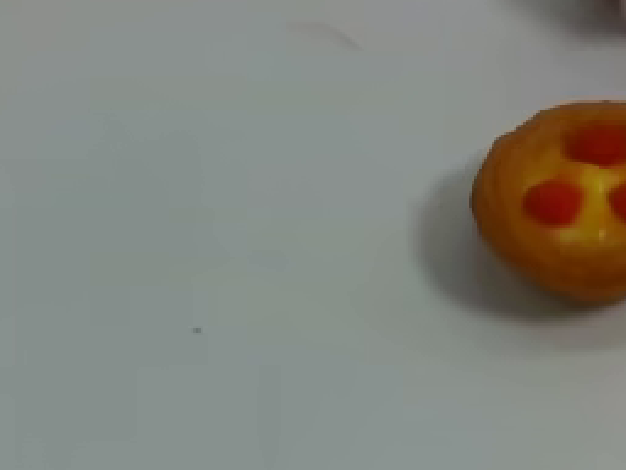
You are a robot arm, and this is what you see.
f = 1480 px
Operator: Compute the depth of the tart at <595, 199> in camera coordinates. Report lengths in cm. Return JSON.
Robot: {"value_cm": 46.1}
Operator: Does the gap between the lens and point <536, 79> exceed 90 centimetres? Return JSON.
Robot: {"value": false}
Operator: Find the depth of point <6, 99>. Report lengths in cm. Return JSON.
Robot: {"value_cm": 55.5}
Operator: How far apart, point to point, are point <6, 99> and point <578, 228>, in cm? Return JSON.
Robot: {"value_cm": 22.4}
